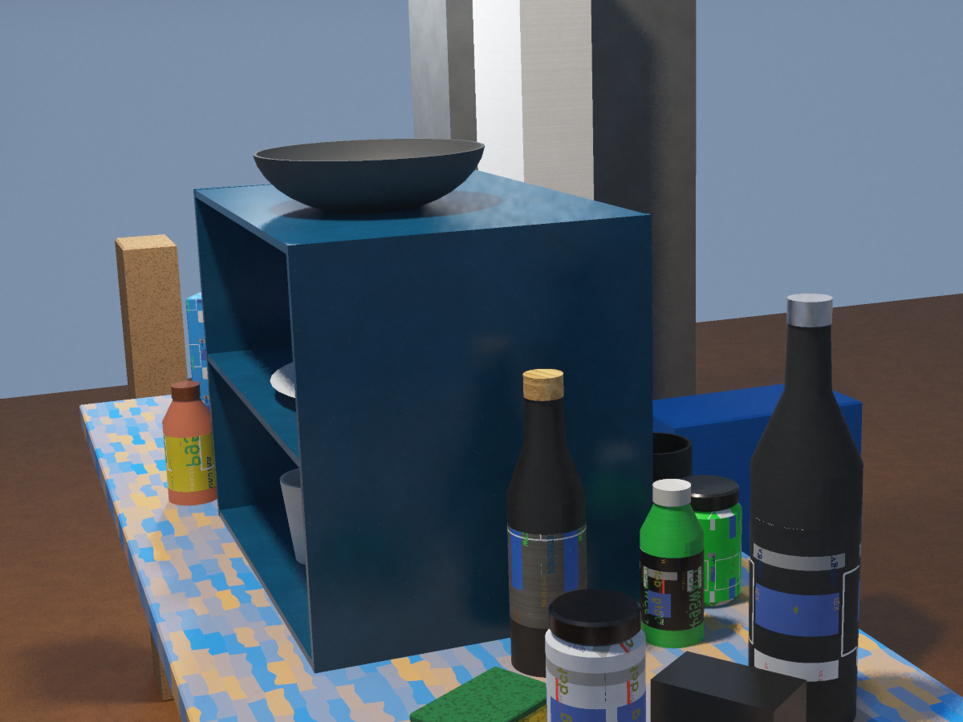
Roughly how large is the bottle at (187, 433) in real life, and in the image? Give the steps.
Real span ≈ 13.0 cm
Opposite edges: (183, 381), (193, 504)
Apparent span = √((193 - 183)² + (504 - 381)²) = 123 px
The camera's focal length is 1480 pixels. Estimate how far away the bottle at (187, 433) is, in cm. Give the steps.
Depth = focal length × real span / apparent span = 1480 × 13.0 / 123 = 156.4 cm
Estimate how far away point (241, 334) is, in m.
1.482
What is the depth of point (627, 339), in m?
1.181
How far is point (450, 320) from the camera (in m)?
1.124
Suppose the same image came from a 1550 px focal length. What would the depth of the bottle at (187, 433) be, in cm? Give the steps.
Depth = focal length × real span / apparent span = 1550 × 13.0 / 123 = 163.8 cm
